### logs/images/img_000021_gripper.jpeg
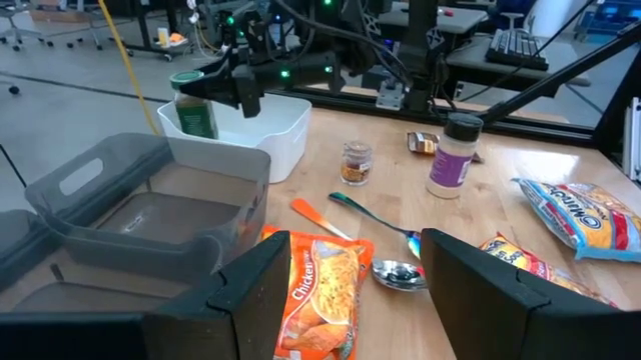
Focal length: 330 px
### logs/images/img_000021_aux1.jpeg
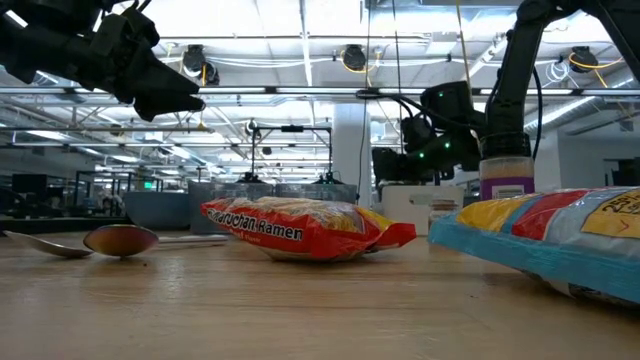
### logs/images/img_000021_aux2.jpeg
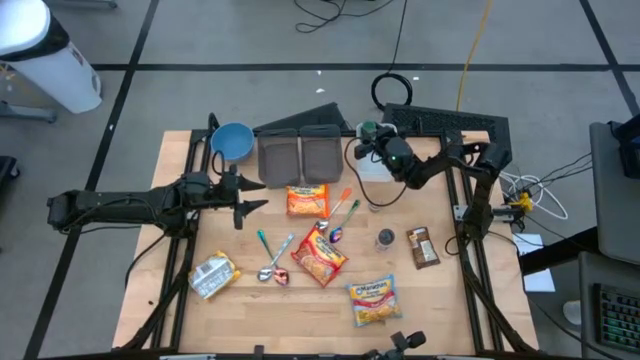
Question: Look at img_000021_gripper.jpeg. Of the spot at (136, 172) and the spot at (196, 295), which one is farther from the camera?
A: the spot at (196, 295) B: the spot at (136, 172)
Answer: B

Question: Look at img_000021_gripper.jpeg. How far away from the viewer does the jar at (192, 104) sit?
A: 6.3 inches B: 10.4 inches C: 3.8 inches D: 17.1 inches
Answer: D

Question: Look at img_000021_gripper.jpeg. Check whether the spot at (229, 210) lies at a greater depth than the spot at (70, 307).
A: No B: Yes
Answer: B

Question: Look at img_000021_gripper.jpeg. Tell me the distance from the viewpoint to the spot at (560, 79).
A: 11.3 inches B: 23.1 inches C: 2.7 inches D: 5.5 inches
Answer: B

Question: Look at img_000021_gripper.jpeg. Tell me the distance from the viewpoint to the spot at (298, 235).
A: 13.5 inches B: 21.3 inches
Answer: A

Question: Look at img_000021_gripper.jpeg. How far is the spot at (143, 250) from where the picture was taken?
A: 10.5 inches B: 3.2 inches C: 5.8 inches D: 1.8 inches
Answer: A

